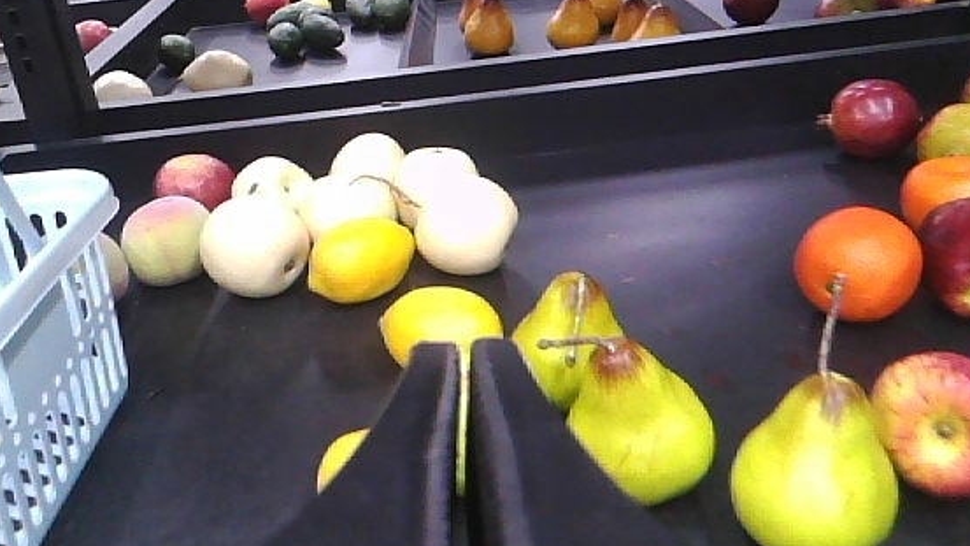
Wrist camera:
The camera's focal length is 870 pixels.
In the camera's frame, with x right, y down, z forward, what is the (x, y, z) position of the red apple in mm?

[237, 112, 423]

